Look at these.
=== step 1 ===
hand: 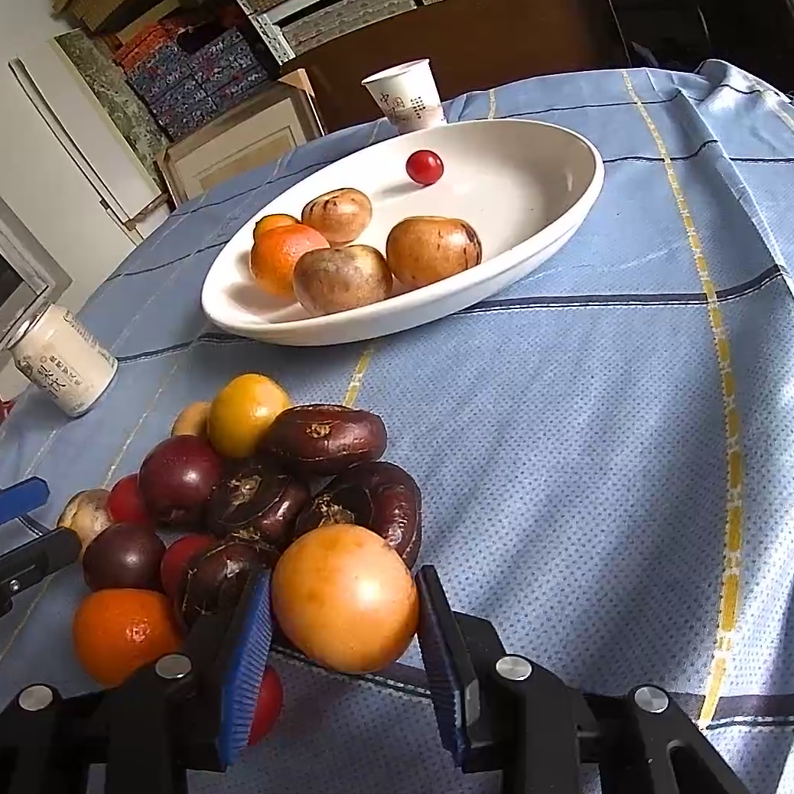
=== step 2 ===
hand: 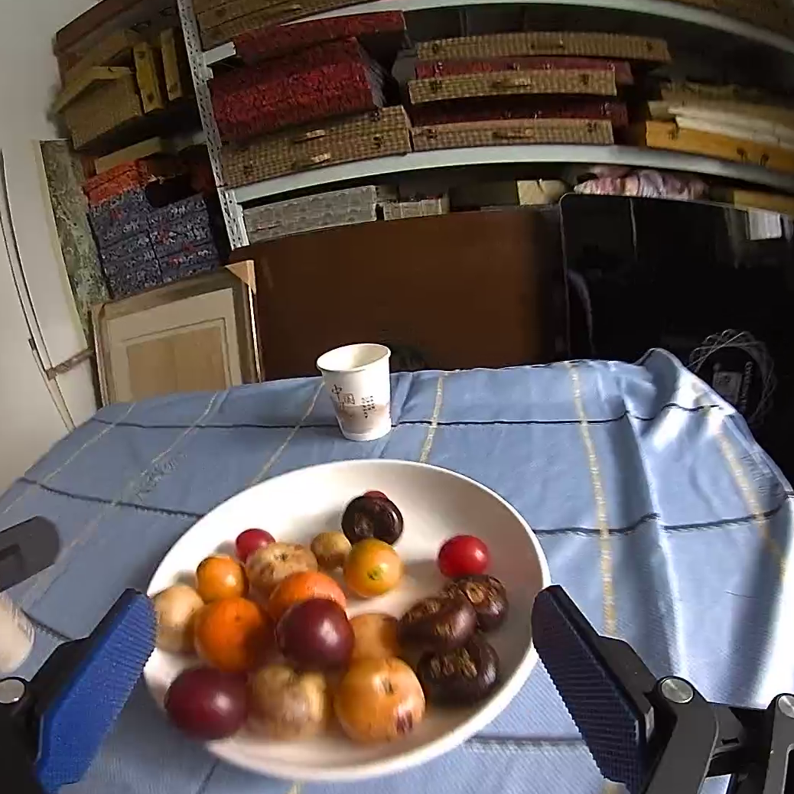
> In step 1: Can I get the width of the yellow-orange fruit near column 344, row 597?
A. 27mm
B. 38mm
B.
